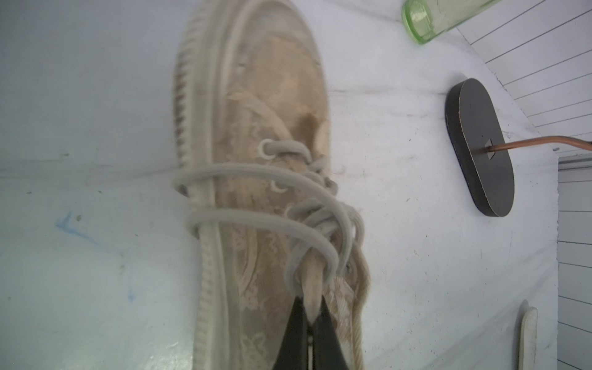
The range from the camera to the point at (400, 129) is 25.9 centimetres.
Of the point at (84, 37) and the point at (350, 152), the camera is closer to the point at (84, 37).
In this photo, of the point at (473, 106) and the point at (550, 251), the one closer to the camera is the point at (473, 106).
The range from the camera to the point at (294, 348) is 6.2 centimetres.
The point at (158, 266) is at a depth of 13.4 centimetres.
The vector from the point at (550, 251) to the point at (84, 37) has a length of 86.5 centimetres.
